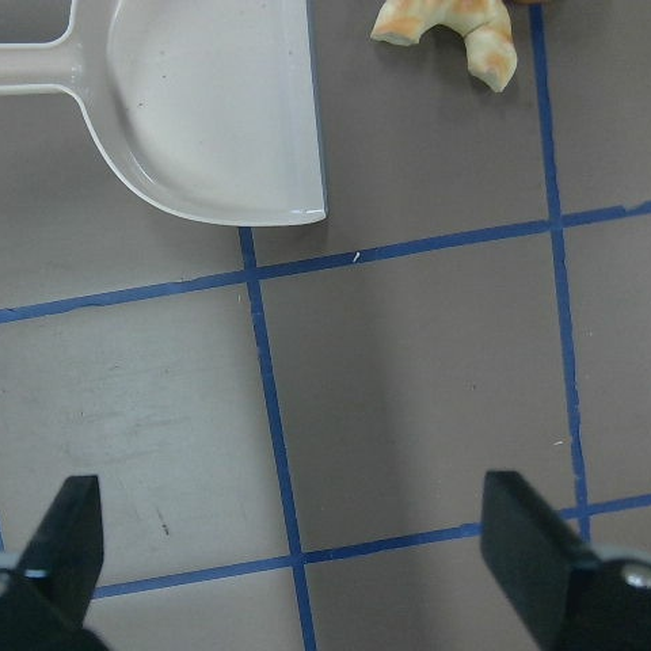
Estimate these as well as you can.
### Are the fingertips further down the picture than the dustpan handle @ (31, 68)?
Yes

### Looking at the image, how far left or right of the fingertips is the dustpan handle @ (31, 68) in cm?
Left by 15.6 centimetres

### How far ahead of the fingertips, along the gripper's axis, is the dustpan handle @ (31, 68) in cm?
28.2 centimetres

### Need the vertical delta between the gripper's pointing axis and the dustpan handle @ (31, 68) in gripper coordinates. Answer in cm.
Up by 14.8 centimetres

